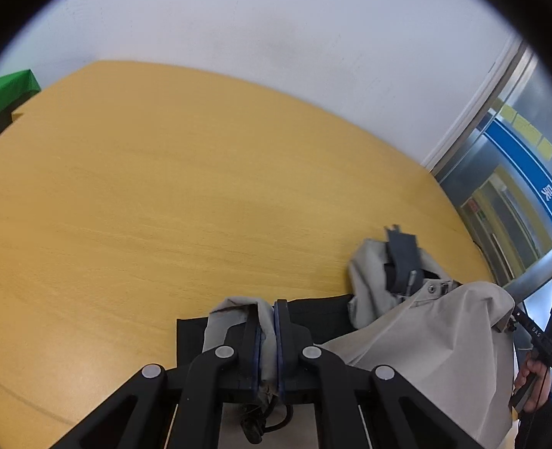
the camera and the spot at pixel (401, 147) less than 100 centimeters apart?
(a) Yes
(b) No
a
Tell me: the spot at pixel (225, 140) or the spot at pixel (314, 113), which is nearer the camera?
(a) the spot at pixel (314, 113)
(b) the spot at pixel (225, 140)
b
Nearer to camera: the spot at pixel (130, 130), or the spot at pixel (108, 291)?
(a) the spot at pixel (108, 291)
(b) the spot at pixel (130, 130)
a
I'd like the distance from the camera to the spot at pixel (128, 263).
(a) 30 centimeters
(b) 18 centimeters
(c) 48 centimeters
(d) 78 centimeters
b
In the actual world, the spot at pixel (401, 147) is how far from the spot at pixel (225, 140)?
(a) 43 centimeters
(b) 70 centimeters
b
